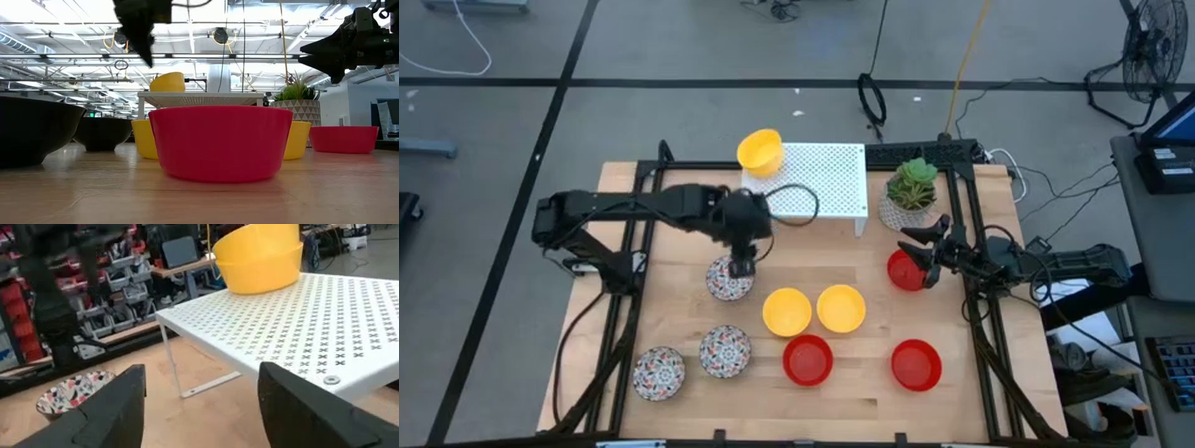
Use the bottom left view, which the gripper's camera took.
[request] Along the approach direction, how far is the yellow bowl located at (260, 254) past the fingertips? [centimetres]
[reply] Approximately 33.4 cm.
[request] How much do the fingers need to go left or right to get in line with the yellow bowl located at (260, 254)? [centimetres]
[reply] Should be 10.5 cm right.
